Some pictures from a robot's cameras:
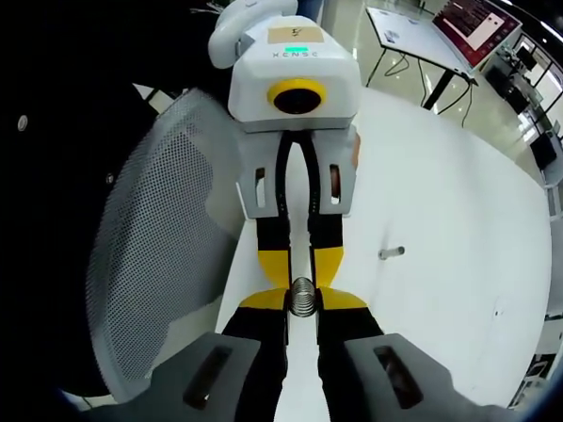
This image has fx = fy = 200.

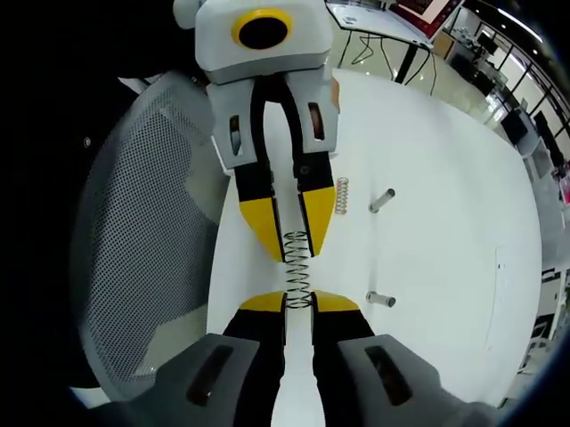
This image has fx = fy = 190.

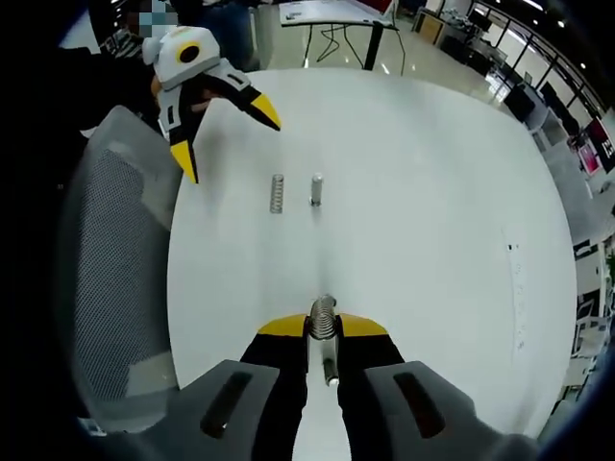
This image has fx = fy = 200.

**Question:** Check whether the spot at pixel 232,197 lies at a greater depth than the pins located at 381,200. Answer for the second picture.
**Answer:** Yes

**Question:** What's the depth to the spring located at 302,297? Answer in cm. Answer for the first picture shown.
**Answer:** 11 centimeters

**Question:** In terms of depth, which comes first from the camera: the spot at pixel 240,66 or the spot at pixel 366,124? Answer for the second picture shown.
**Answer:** The spot at pixel 240,66

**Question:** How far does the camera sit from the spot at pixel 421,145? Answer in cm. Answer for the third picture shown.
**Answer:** 32 centimeters

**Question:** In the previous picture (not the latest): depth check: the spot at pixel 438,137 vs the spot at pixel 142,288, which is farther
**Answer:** The spot at pixel 438,137

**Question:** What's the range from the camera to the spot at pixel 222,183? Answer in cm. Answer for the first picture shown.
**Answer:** 28 centimeters

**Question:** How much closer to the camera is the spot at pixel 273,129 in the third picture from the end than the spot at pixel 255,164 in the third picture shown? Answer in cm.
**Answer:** 17 centimeters

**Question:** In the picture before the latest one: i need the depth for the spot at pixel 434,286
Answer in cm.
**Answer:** 22 centimeters

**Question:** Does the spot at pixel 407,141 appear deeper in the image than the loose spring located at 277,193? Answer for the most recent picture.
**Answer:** Yes

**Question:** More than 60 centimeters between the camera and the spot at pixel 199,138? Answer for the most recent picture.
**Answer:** No

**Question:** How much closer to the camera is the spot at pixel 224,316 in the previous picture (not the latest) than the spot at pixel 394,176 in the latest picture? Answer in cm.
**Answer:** 8 centimeters

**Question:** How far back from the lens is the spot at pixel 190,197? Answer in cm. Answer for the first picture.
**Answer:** 24 centimeters

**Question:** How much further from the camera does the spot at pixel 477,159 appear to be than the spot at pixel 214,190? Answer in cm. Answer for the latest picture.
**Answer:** 5 centimeters

